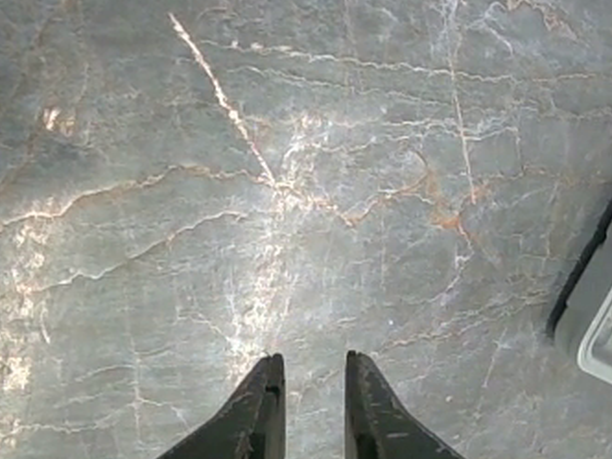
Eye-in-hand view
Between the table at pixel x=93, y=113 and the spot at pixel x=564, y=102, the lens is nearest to the table at pixel x=93, y=113.
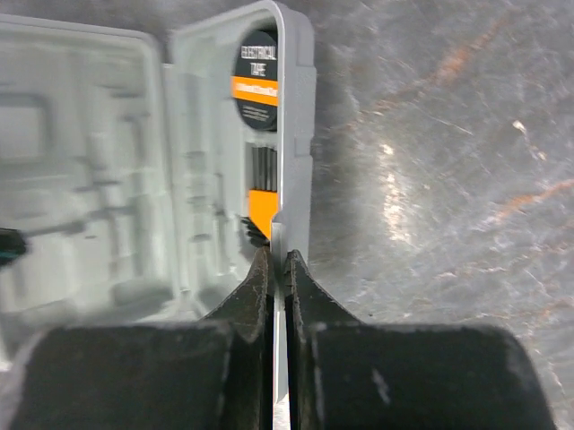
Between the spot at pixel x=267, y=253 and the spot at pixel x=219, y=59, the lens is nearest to the spot at pixel x=267, y=253.
